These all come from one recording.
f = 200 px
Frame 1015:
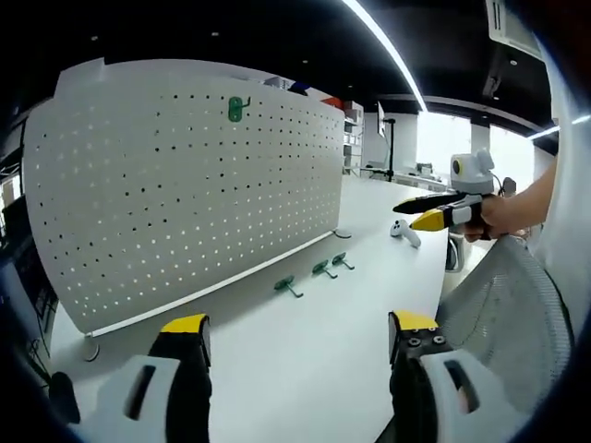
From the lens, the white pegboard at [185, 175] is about 24.6 centimeters away.
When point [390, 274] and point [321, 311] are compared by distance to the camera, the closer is point [321, 311].
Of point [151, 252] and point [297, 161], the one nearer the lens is point [151, 252].
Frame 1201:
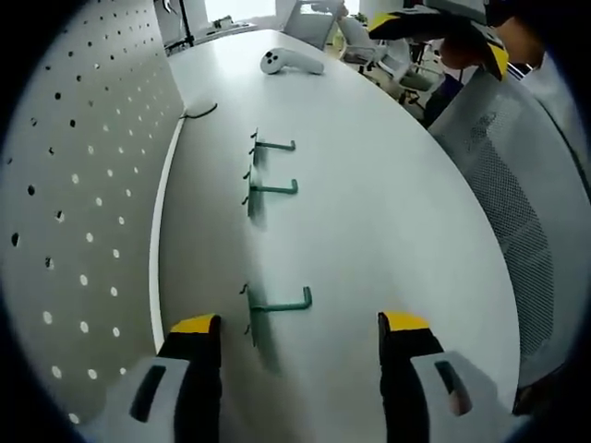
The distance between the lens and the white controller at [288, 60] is 28.1 centimeters.
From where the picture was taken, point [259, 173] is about 17.6 centimeters away.
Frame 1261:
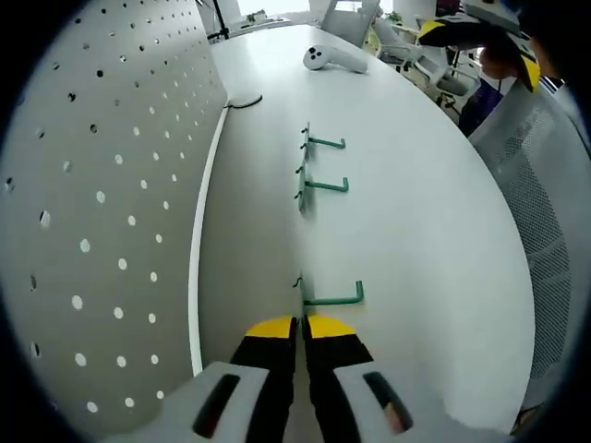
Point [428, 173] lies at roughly 16.4 centimeters from the camera.
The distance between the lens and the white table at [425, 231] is 13.9 centimeters.
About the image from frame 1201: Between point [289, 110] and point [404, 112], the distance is 18.5 centimeters.
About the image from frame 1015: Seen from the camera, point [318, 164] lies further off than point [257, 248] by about 7.1 centimeters.
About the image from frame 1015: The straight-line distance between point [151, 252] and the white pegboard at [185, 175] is 12.6 centimeters.
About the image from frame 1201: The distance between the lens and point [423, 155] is 19.3 centimeters.
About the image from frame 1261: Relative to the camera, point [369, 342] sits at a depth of 11.0 centimeters.
